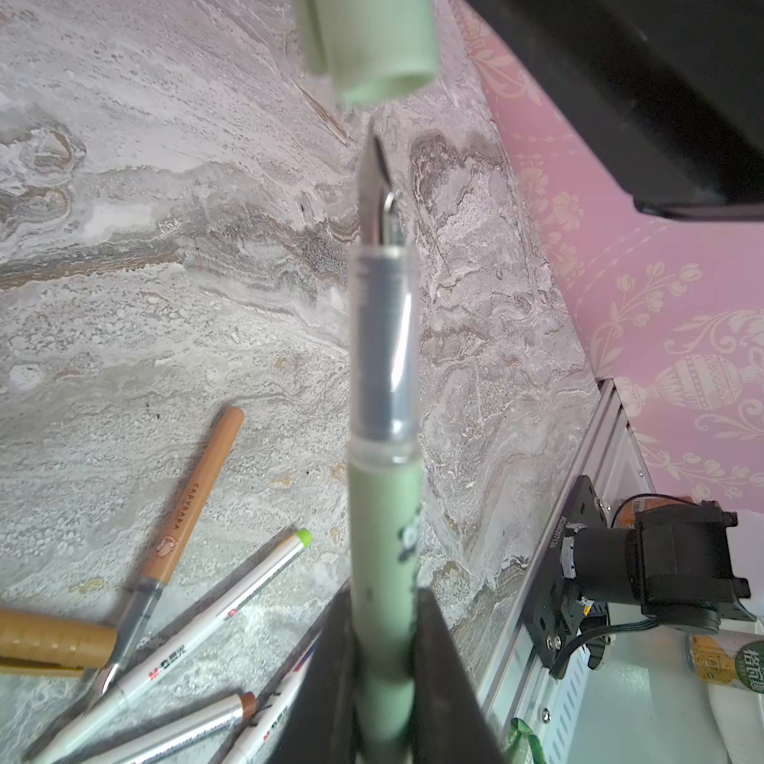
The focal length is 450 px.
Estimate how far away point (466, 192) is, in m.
0.486
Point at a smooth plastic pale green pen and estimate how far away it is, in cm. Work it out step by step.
Position in the image: (385, 464)
Edge pixels: (349, 448), (418, 448)
Span in pixels = 418 - 349 = 69 px
Real span ~ 1.0 cm
Distance from the camera = focal length * real span / span in pixels = 450 * 1.0 / 69 = 6.5 cm
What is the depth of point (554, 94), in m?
0.073
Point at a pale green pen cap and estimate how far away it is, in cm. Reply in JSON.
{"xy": [362, 3], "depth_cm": 4.8}
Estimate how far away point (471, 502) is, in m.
0.373
